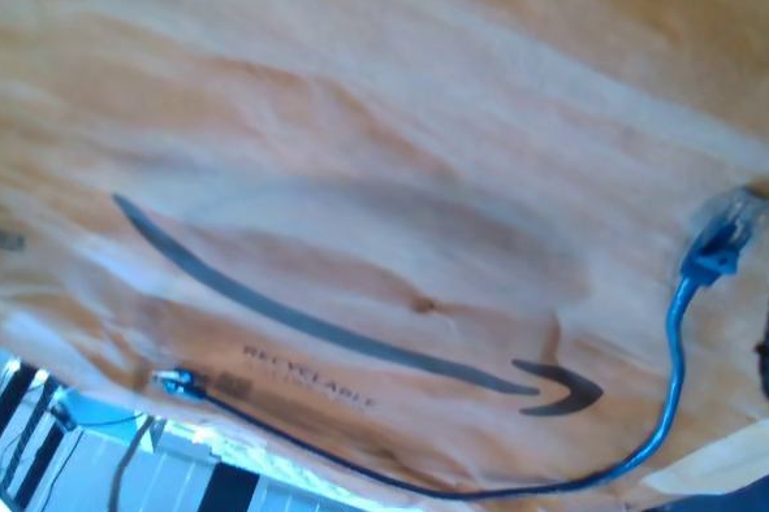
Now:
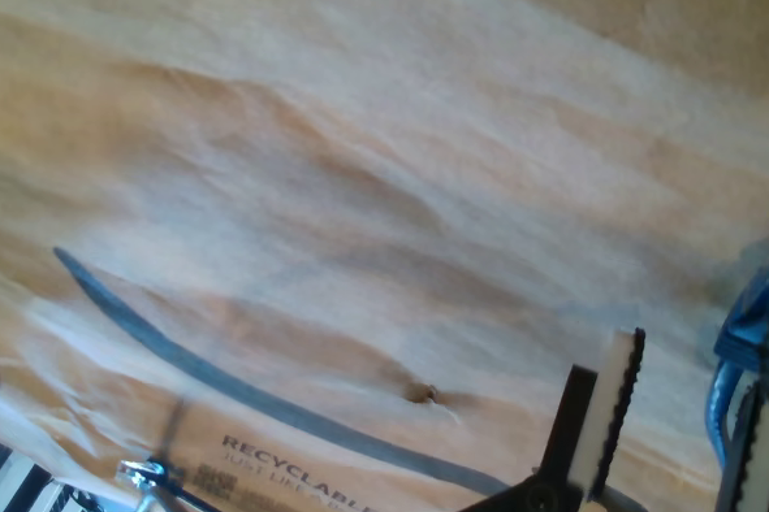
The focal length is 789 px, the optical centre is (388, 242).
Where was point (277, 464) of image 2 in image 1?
[291, 368]
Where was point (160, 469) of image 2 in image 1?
[187, 377]
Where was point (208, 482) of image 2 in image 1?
[228, 386]
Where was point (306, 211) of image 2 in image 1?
[347, 166]
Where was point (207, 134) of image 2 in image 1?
[272, 108]
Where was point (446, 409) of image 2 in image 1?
[445, 317]
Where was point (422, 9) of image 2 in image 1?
[460, 29]
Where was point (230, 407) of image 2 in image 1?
[256, 321]
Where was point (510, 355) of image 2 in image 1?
[502, 273]
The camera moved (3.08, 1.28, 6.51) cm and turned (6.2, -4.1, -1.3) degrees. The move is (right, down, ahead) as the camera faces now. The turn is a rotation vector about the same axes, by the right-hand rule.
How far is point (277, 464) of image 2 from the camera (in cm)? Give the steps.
Same point in image 1: (291, 368)
Lens distortion: small
Corrected for the turn = (291, 368) rotated by (-6.2, 4.1, 1.3) degrees = (343, 455)
Disparity in x = 343 − 277 = 66 px
Pixels from centre = 343 − 388 = -45 px
Depth = (focal length × move right − pixels from centre × move ahead) ÷ disparity = (789 × 3.08 − (-45) × 6.51) ÷ 66 = (2430.12 − (-292.95)) ÷ 66 = 2723.07 ÷ 66 = 41.3 cm
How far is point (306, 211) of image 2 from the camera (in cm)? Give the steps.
Same point in image 1: (347, 166)
Lens distortion: small
Corrected for the turn = (347, 166) rotated by (-6.2, 4.1, 1.3) degrees = (404, 251)
Disparity in x = 404 − 306 = 98 px
Pixels from centre = 404 − 388 = 16 px
Depth = (focal length × move right − pixels from centre × move ahead) ÷ disparity = (789 × 3.08 − 16 × 6.51) ÷ 98 = (2430.12 − 104.16) ÷ 98 = 2325.96 ÷ 98 = 23.7 cm
